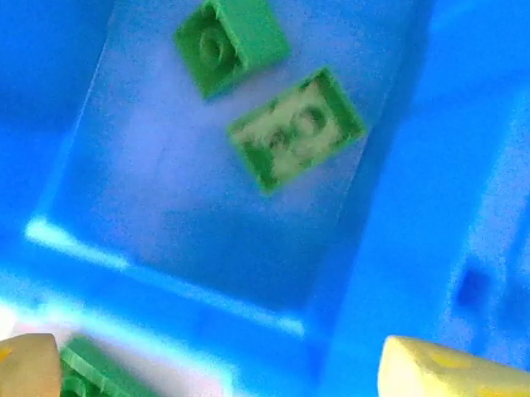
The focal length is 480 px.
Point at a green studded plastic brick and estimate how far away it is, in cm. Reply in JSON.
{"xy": [309, 121], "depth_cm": 19.2}
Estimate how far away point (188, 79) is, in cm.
21.5
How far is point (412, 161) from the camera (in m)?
0.15
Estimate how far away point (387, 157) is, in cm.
18.0
